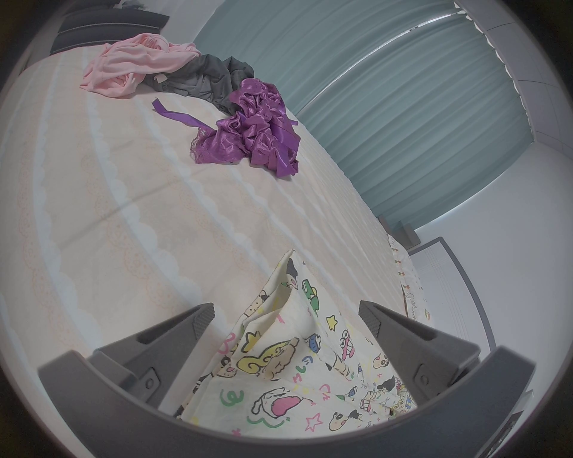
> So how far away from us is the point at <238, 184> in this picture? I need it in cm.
21.3 centimeters
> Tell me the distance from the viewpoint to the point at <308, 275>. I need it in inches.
8.0 inches
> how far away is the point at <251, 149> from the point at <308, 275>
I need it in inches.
9.0 inches
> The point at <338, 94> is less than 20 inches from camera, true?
no
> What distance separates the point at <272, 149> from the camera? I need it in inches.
9.8 inches
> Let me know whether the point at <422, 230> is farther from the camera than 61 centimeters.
yes
